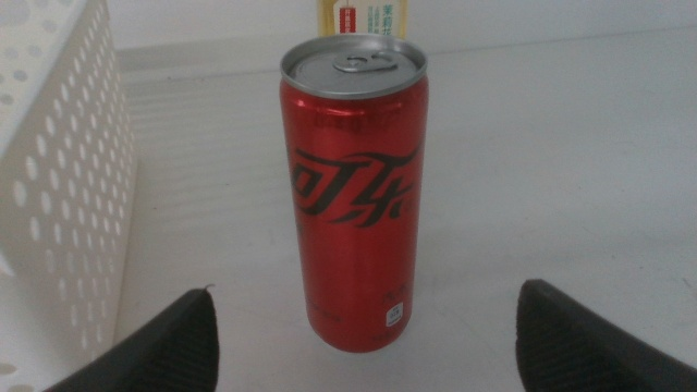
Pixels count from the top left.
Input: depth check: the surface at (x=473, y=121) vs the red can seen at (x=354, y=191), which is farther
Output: the surface at (x=473, y=121)
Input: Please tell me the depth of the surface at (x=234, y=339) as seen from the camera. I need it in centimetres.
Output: about 26.5 centimetres
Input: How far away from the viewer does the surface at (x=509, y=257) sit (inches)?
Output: about 12.0 inches
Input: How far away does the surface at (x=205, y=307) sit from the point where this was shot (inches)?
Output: about 4.4 inches
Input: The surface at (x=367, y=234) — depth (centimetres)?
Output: about 20.0 centimetres
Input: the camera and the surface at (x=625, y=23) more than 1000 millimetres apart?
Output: no
